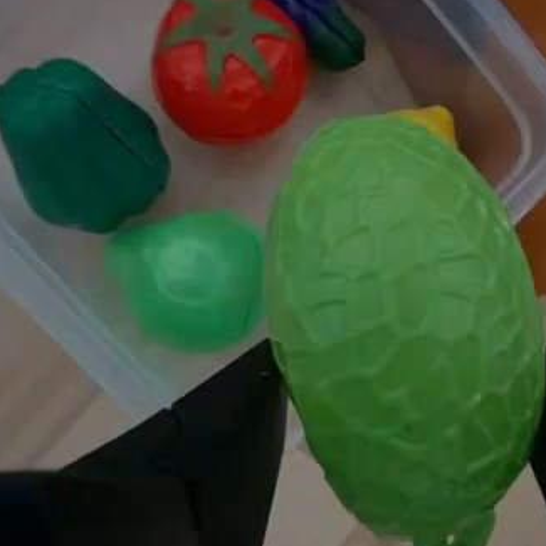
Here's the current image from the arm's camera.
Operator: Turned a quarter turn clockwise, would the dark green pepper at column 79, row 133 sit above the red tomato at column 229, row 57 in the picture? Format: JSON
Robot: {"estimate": "yes"}
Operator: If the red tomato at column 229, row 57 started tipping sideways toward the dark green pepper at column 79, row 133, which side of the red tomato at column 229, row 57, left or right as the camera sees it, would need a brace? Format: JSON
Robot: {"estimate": "left"}
